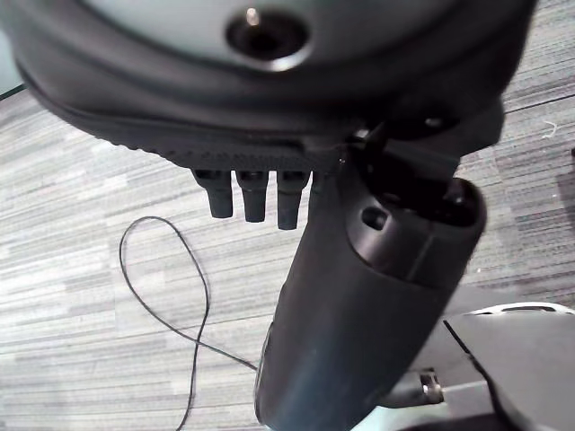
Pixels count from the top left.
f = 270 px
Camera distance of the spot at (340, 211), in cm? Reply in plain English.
The spot at (340, 211) sits about 6.0 cm away.

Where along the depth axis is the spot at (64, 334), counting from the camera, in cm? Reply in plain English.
Somewhere near 80.8 cm.

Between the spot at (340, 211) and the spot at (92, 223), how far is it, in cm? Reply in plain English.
Around 96.7 cm, point to point.

